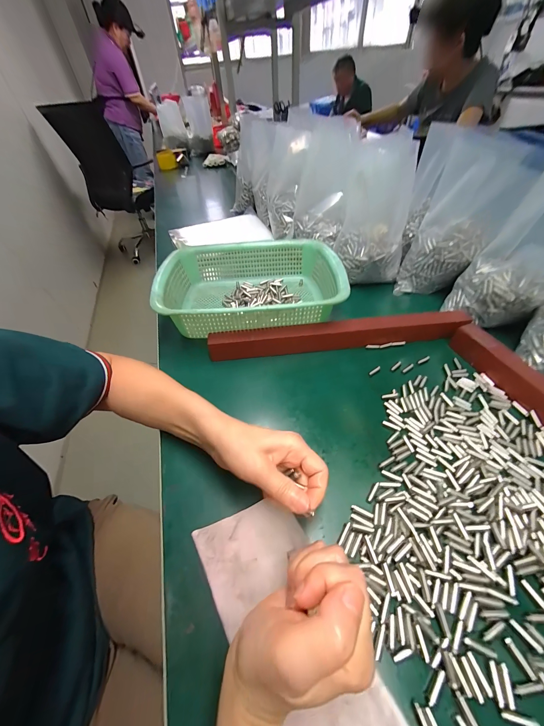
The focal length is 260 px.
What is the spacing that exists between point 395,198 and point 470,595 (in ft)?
1.782

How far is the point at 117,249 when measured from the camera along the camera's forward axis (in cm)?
229.9

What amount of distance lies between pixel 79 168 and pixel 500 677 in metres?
2.557

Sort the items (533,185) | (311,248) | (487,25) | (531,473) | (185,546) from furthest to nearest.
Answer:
(487,25), (311,248), (533,185), (531,473), (185,546)

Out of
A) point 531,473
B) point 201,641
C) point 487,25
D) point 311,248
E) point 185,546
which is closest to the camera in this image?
point 201,641

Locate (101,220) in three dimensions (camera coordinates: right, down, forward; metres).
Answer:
(-1.273, -1.062, 1.912)

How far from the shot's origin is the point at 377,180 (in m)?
0.464

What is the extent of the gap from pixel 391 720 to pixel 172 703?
0.478ft

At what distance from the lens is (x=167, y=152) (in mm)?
1233

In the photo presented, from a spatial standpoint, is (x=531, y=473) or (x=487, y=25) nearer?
(x=531, y=473)

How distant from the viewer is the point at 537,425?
303 millimetres

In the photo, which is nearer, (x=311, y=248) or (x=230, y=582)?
(x=230, y=582)

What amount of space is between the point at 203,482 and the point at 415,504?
0.707ft

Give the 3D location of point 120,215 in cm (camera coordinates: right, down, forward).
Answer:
(-118.2, -114.5, 199.9)

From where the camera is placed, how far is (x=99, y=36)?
5.162 feet

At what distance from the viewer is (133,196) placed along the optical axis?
197.6cm

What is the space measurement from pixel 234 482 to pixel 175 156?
150.1 cm

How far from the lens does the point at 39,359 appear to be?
9.45 inches

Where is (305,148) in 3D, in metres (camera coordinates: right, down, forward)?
(0.078, -0.501, 0.601)

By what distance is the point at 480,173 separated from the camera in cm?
36.2

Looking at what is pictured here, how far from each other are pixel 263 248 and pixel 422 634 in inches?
21.56

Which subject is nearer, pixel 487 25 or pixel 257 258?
pixel 257 258

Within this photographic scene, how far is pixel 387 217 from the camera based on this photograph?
0.484m
